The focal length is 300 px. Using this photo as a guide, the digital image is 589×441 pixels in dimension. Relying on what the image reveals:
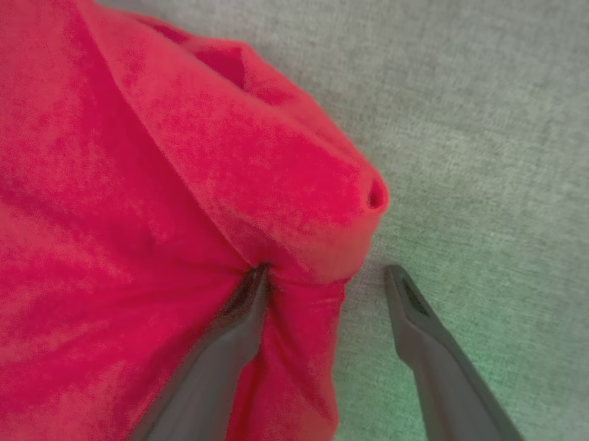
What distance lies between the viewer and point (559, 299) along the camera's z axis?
0.08 metres

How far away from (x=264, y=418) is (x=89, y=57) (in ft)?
0.40

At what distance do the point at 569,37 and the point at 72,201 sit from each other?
15.7cm

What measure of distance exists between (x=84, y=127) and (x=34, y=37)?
0.101 ft

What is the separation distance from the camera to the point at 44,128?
9.8 centimetres

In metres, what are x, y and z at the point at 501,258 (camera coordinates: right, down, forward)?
(0.062, 0.012, 0.085)

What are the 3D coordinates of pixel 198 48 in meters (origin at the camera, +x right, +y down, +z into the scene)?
(-0.026, -0.048, 0.086)

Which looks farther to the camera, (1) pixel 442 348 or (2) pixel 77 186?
(2) pixel 77 186

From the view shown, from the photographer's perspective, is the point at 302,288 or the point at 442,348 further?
the point at 302,288

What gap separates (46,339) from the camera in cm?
10.8

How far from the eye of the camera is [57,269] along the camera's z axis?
0.339ft

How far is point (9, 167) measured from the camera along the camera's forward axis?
0.10 metres

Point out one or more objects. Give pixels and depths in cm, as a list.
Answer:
- garment [84, 183]: 9.9 cm

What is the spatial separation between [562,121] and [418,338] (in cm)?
7.4

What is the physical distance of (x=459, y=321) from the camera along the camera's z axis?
3.48 inches

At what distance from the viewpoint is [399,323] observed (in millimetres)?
77

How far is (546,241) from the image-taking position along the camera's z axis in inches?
3.24
